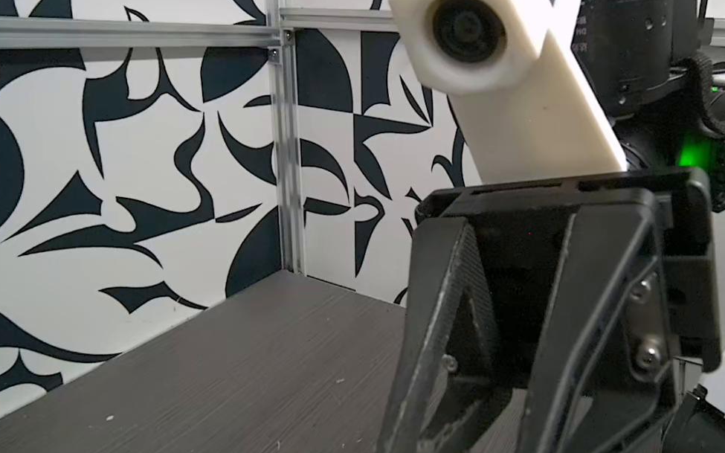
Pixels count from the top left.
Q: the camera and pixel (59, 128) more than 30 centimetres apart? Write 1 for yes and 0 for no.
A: 1
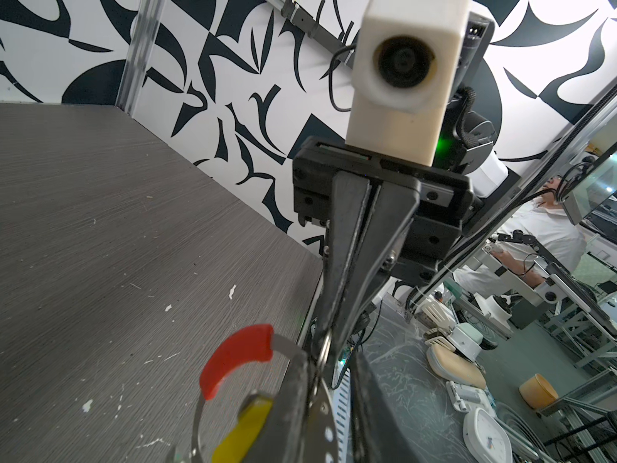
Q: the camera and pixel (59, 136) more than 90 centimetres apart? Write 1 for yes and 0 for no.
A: 0
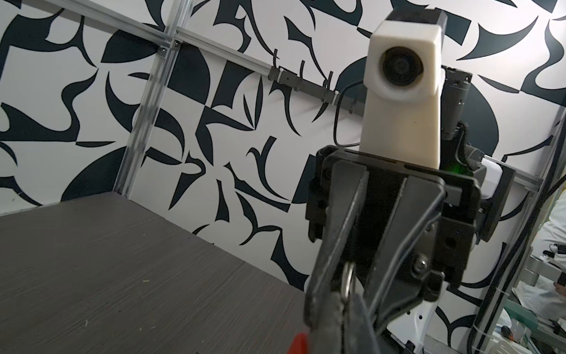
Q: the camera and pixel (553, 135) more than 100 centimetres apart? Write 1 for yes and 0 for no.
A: 0
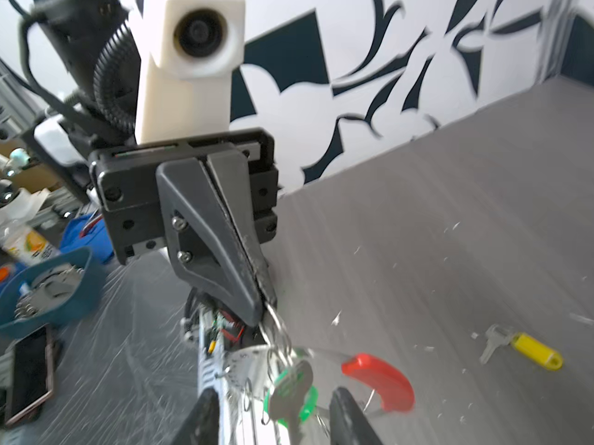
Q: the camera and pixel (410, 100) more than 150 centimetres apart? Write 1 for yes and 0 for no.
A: 0
